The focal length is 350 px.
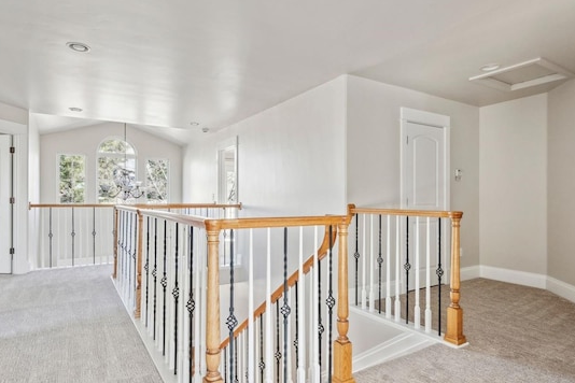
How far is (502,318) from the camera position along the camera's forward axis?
326 cm

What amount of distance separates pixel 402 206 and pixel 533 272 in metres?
1.93

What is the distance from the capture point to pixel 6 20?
2.43 metres

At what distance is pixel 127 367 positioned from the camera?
7.26ft

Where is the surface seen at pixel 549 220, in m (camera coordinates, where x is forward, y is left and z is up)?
(4.29, -3.07, -0.34)

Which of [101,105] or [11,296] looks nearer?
[11,296]

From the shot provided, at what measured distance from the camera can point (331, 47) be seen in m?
3.00

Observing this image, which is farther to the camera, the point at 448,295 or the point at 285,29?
the point at 448,295

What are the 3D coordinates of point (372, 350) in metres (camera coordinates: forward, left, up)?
(3.09, -0.73, -1.39)

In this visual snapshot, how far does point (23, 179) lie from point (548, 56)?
6270 millimetres

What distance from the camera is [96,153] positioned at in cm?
808

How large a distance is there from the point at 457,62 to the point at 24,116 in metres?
5.45

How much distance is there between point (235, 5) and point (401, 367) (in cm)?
261

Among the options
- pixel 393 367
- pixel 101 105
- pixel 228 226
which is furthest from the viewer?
pixel 101 105

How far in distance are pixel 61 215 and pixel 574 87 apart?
339 inches

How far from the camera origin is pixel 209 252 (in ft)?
5.27

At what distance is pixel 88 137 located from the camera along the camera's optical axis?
26.3 ft

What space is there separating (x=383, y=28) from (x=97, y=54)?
7.82 feet

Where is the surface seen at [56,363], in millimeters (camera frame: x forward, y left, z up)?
(2240, 1520, -1129)

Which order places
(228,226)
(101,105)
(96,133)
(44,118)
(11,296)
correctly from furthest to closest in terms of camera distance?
(96,133) > (44,118) > (101,105) > (11,296) > (228,226)

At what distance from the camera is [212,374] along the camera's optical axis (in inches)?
62.7

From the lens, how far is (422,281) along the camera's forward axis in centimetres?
427

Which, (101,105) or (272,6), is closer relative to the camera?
(272,6)
